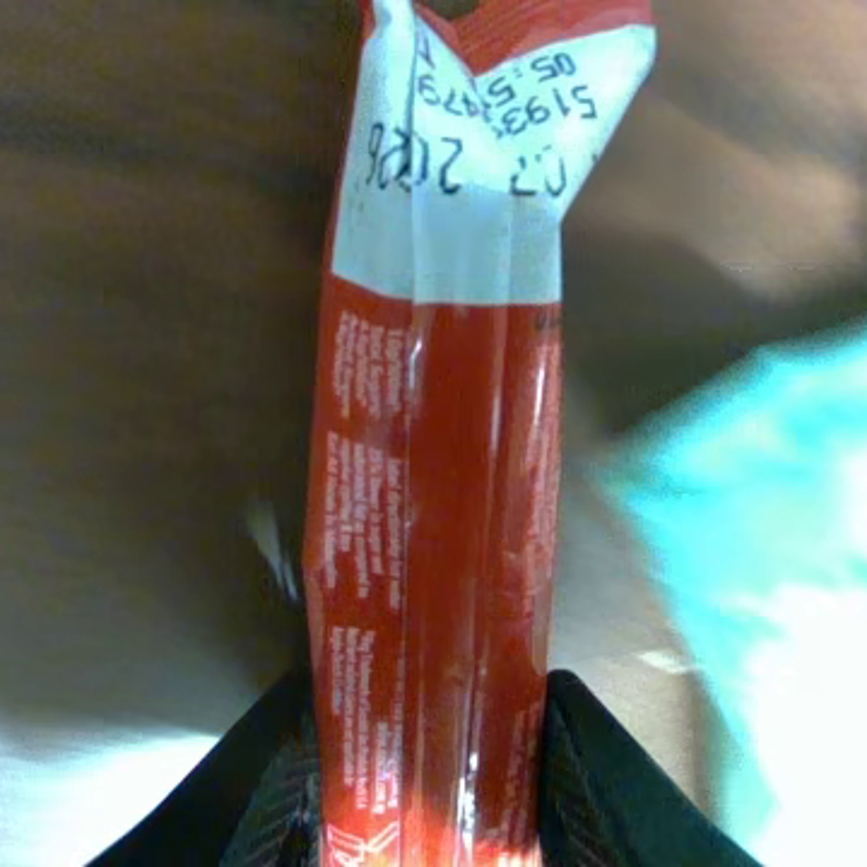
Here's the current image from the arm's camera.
Give the horizontal offset in the image from the fingertips to the long red packet @ (494, 92). I need it in centimeters.
=> Right by 0.8 centimeters
In this picture, how far from the camera is the long red packet @ (494, 92)? I need it in centimeters.
=> 7.0 centimeters
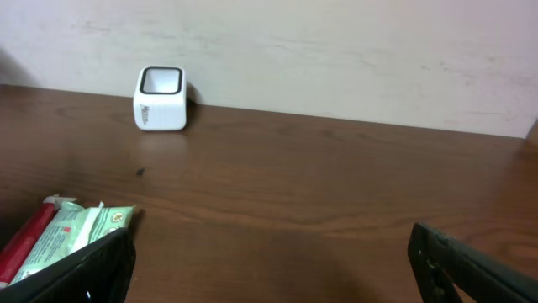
Give the horizontal offset in the image from the fingertips to the green packet @ (79, 225). I need it in centimeters.
=> Left by 18.6 centimeters
In this picture, how far from the camera is the green packet @ (79, 225)? I need it in centimeters.
=> 26.7 centimeters
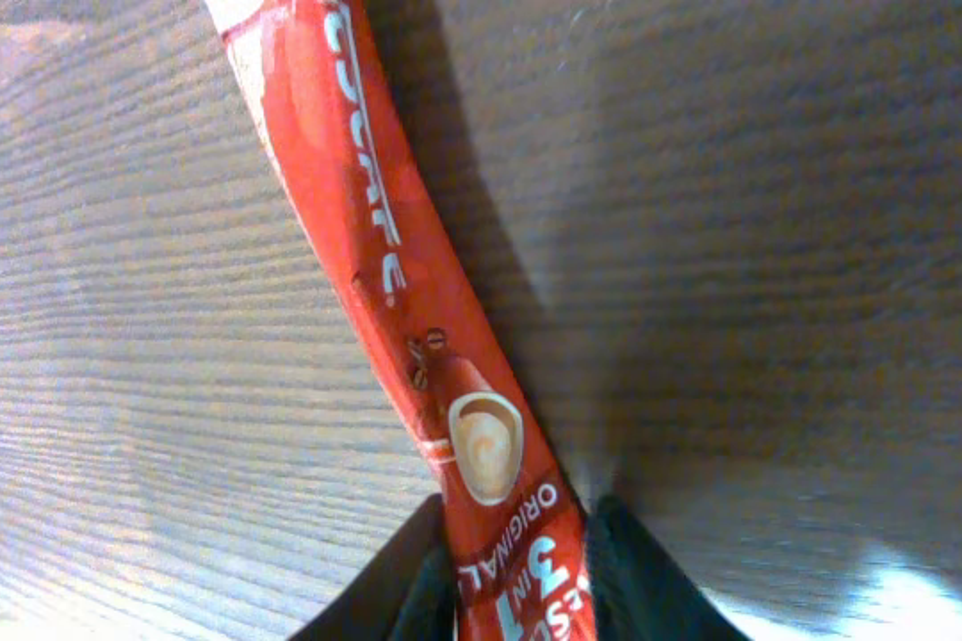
Give the horizontal offset in the image from the fingertips to the orange packet @ (296, 41). I need it in centimeters.
=> Left by 3.1 centimeters
In this picture, how far from the camera is the orange packet @ (296, 41)? I need it in centimeters.
=> 8.2 centimeters
